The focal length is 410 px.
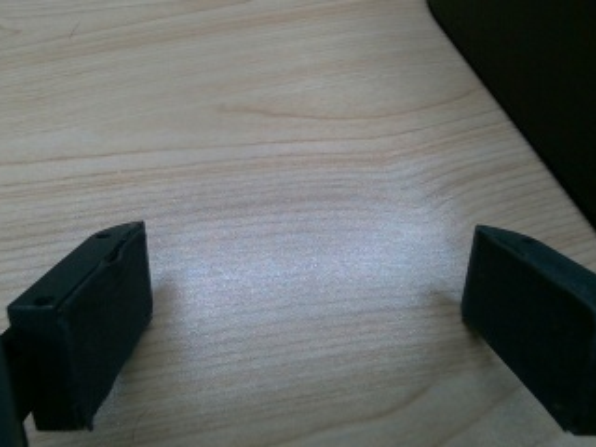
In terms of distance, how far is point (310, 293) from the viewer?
0.335ft

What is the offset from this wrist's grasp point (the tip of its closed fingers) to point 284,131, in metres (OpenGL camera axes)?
(-0.006, 0.036, -0.012)

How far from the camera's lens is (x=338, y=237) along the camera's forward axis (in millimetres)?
110

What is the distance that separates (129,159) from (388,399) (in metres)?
0.095

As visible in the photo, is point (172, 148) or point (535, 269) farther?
point (172, 148)

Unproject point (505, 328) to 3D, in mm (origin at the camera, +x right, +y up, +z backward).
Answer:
(39, -20, -79)

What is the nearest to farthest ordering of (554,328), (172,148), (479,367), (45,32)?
(554,328), (479,367), (172,148), (45,32)

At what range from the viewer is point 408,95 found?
0.449 feet

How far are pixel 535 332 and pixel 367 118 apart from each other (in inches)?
3.18

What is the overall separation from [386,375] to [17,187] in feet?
0.367

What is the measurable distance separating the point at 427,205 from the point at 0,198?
0.121 meters

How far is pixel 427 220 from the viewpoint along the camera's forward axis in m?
0.114

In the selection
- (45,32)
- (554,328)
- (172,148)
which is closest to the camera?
(554,328)

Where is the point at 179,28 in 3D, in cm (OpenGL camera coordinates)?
(-4.4, 7.2, -14.7)

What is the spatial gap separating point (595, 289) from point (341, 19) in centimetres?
12.8

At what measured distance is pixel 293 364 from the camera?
0.093 metres

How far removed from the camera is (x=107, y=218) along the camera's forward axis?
0.353ft

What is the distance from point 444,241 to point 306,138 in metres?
0.050

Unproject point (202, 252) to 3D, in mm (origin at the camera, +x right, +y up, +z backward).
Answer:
(-25, -8, -105)

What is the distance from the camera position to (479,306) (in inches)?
3.40

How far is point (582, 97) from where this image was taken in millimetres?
110

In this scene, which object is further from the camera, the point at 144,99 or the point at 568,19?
the point at 144,99

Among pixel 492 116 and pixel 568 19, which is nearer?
pixel 568 19

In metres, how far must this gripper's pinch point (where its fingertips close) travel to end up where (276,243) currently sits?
0.010

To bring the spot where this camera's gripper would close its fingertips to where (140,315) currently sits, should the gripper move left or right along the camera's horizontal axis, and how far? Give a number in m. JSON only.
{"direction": "left", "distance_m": 0.034}

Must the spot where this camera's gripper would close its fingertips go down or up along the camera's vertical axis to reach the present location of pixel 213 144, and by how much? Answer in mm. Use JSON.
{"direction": "up", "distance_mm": 32}

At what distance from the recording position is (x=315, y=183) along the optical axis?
0.386 ft
